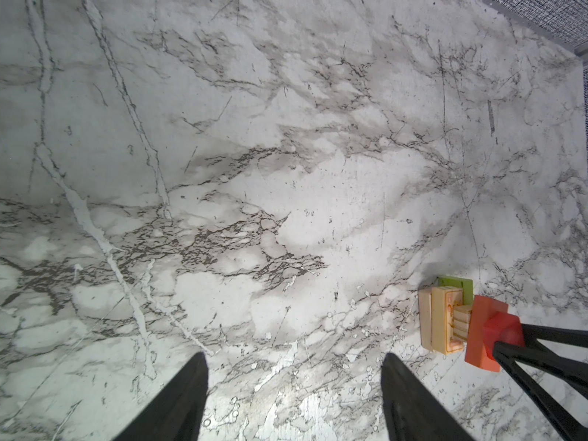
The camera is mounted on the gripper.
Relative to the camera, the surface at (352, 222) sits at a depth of 0.24m.
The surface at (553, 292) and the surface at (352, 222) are 0.39m apart.
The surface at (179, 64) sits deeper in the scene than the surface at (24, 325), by 0.04m.
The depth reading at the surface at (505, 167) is 0.35m.
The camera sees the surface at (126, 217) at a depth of 0.17m.
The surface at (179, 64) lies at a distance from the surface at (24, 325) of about 0.19m.
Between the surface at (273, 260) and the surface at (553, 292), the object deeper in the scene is the surface at (553, 292).
